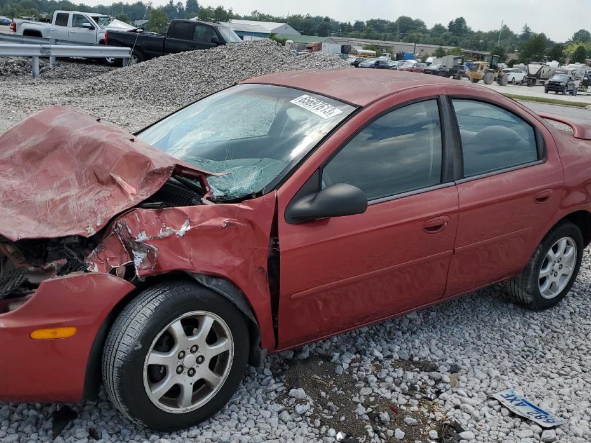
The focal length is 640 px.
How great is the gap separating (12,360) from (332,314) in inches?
65.4

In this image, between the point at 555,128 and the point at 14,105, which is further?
the point at 14,105

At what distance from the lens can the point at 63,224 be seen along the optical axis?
2986 millimetres

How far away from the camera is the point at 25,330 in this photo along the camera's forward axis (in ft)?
8.87

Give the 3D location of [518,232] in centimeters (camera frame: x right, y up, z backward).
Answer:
(151, -8, -435)

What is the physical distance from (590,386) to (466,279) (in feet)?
3.18

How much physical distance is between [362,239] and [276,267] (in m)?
0.54

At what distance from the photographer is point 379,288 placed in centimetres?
371

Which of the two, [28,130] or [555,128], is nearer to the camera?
[28,130]

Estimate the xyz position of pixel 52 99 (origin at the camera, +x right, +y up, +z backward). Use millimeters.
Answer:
(-5321, 2668, -13924)

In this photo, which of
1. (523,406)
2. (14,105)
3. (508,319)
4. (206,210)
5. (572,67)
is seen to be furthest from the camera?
(572,67)

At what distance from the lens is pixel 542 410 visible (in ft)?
11.9

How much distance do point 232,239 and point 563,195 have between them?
2.66m

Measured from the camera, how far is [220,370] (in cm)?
319

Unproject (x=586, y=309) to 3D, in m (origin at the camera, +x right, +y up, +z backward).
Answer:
(2.26, -0.69, -5.00)

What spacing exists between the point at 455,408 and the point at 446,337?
860 millimetres

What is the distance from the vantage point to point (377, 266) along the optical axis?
3633 millimetres

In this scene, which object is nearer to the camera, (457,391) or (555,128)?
(457,391)

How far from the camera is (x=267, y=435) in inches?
126

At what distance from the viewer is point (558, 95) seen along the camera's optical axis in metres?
44.5

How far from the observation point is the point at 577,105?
102 feet

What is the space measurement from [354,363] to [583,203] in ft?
7.10

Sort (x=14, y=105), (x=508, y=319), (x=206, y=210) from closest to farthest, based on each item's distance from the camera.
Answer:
(x=206, y=210) → (x=508, y=319) → (x=14, y=105)
